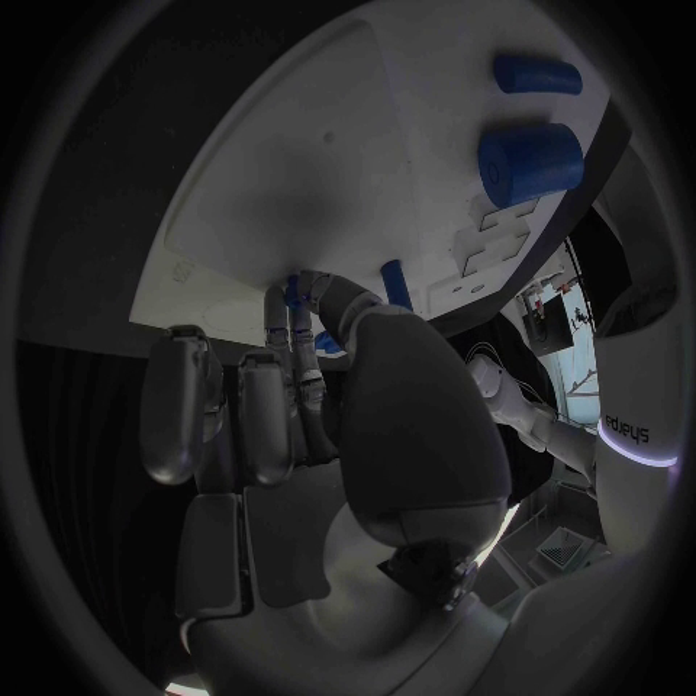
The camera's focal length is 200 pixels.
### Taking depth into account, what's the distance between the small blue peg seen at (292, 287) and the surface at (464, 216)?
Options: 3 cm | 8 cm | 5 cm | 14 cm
14 cm

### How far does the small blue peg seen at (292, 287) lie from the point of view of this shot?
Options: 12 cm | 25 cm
12 cm

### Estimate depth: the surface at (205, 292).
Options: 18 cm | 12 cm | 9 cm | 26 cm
12 cm

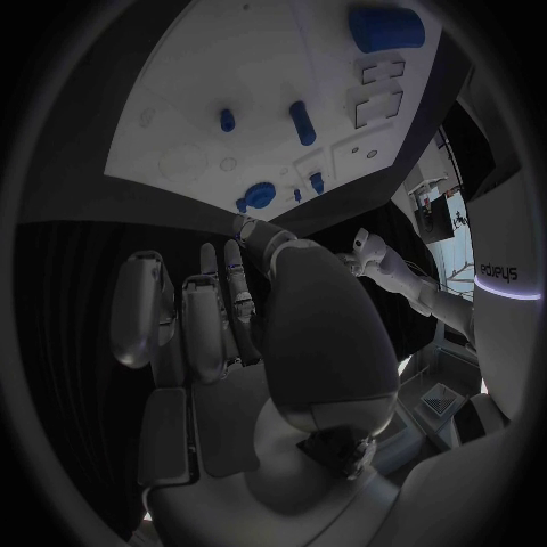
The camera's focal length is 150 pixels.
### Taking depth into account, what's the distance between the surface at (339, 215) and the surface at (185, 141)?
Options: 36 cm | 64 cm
64 cm

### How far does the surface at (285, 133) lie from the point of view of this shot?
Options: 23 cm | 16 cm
16 cm

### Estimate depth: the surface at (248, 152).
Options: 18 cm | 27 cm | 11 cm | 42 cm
18 cm

